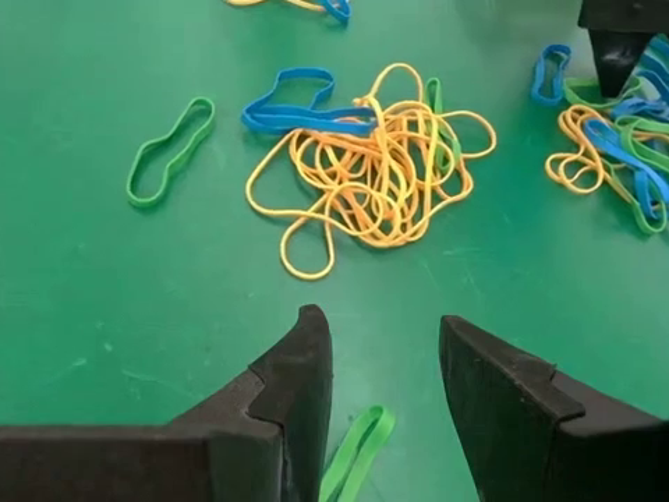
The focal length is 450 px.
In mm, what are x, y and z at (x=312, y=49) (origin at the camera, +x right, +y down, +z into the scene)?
(-15, -139, 314)

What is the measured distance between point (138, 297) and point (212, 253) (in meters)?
0.039

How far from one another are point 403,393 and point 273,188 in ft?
0.412

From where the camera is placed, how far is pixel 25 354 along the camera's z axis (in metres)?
0.186

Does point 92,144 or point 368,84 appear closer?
point 92,144

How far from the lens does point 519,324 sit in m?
0.230

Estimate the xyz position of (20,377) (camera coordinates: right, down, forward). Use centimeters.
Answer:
(-12.5, 5.0, 18.1)

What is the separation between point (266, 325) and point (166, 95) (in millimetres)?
156

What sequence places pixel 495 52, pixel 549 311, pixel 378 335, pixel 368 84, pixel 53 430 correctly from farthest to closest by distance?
pixel 495 52, pixel 368 84, pixel 549 311, pixel 378 335, pixel 53 430

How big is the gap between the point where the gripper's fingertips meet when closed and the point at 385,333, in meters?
0.110

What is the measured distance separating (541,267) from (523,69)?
179 millimetres

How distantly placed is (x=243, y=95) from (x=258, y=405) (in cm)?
25.2

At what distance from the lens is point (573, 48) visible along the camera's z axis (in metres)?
0.373

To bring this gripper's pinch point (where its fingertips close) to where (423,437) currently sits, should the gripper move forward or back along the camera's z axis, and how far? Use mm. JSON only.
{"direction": "forward", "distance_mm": 86}

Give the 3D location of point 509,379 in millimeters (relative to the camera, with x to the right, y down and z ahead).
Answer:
(28, 20, 71)

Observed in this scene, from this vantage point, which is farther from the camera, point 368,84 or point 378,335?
point 368,84

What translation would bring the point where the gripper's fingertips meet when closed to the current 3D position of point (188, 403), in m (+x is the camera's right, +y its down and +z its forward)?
(-0.073, 0.043, 0.078)

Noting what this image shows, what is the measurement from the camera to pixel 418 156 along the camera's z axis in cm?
27.5

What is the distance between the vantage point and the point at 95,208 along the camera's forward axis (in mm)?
224

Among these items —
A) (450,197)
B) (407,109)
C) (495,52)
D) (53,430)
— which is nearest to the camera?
(53,430)

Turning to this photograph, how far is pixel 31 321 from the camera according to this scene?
0.193m

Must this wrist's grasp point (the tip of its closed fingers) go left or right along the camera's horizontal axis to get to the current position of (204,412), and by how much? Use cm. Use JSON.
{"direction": "left", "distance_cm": 3.1}

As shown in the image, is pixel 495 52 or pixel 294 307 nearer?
pixel 294 307

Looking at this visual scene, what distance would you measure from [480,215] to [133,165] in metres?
0.192

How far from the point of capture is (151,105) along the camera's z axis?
10.40 inches

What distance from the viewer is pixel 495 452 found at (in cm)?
7.6

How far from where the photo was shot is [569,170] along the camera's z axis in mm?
295
